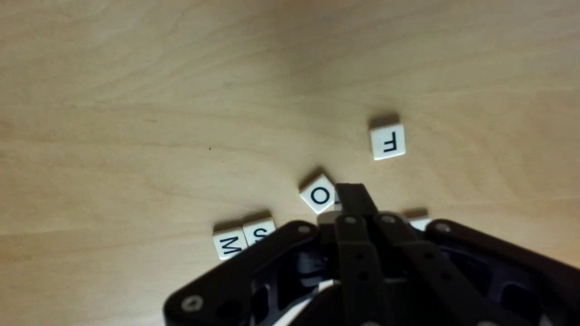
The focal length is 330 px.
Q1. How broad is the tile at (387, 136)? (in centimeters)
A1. 1.9 centimeters

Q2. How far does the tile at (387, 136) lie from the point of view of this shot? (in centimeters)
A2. 18.6 centimeters

